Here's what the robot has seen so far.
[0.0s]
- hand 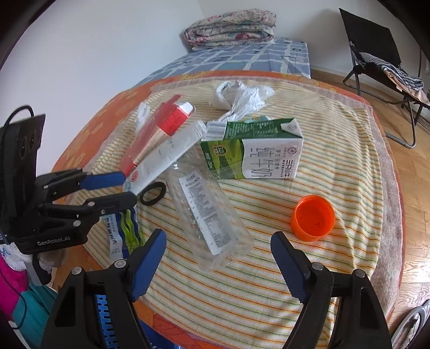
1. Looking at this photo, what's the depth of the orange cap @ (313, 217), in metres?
0.158
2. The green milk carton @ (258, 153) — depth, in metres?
0.165
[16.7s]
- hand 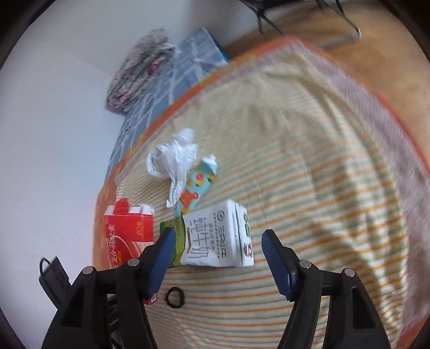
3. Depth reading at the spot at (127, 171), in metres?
0.457
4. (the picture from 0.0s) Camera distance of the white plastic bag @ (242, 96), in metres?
0.240
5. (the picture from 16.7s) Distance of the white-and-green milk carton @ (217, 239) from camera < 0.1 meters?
Nope
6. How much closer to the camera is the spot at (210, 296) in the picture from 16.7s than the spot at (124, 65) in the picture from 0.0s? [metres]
0.533
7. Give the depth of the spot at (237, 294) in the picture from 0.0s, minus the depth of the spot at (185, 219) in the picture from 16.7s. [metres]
-0.040
